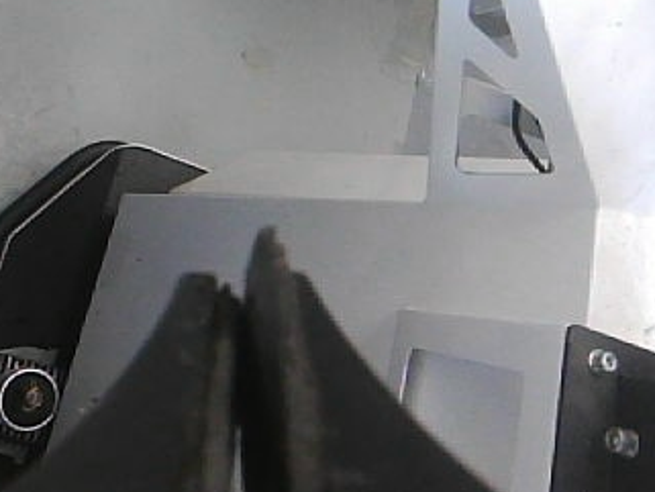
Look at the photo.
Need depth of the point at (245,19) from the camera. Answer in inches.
48.9 inches

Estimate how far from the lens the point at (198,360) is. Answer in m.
0.103 meters

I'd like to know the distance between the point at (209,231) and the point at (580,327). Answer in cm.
48.6 centimeters

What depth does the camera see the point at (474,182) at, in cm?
57.6 centimeters

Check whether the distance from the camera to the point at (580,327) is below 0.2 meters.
no

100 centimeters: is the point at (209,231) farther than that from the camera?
no

